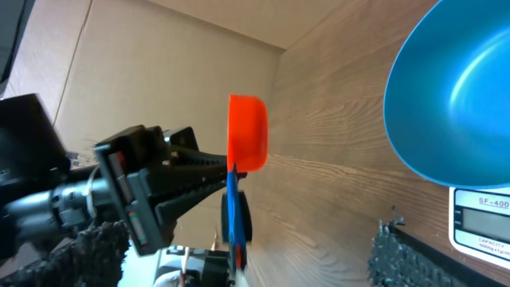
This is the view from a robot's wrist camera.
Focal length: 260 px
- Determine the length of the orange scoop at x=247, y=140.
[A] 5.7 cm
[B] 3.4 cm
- [A]
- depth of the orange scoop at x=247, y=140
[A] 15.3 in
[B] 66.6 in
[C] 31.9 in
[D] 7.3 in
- [D]
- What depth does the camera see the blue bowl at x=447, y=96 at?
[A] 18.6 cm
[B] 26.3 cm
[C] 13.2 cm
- [B]
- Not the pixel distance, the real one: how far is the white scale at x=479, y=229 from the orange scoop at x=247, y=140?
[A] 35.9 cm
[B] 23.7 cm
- [B]
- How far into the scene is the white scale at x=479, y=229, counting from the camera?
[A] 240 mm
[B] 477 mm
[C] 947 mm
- [A]
